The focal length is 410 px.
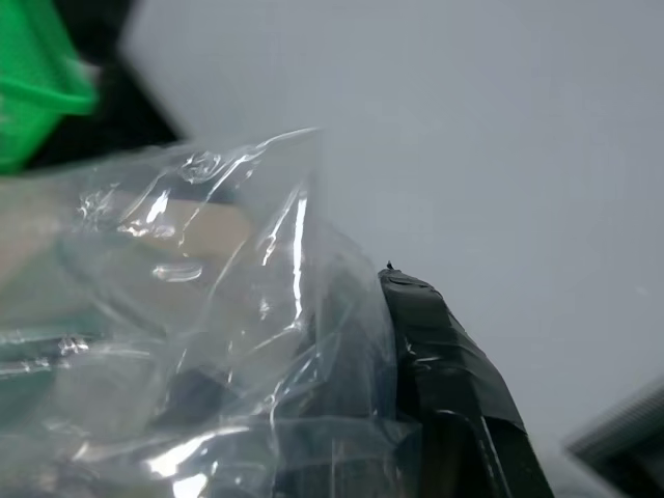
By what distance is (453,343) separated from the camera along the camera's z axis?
0.065m

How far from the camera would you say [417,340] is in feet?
0.212

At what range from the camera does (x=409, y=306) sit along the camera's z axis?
0.071 metres
